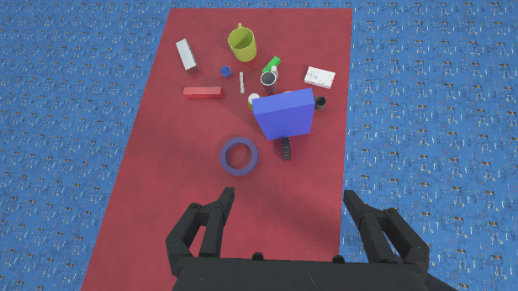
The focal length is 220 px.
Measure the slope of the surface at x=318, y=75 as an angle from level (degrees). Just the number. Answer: 0
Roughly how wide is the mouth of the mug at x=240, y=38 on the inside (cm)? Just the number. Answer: 7.7
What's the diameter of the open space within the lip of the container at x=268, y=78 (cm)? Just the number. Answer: 4.0
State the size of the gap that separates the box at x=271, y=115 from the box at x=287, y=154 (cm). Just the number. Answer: 0.9
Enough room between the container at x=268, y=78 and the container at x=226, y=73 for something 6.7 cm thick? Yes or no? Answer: Yes
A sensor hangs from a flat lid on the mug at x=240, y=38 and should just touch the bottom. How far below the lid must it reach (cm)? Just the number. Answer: 6.5
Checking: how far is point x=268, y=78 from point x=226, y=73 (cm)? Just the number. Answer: 14.7
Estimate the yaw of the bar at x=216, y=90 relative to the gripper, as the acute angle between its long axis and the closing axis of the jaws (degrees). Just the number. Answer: 2
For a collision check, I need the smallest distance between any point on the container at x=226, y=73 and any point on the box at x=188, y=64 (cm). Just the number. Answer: 7.8
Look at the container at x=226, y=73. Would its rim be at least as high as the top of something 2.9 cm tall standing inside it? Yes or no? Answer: No
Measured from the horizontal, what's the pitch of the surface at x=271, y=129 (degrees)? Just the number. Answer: 90
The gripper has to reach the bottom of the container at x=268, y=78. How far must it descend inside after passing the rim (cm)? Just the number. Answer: 5.5
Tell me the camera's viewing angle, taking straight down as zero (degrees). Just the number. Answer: 17
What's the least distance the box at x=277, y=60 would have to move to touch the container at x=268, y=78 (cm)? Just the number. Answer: 1.7
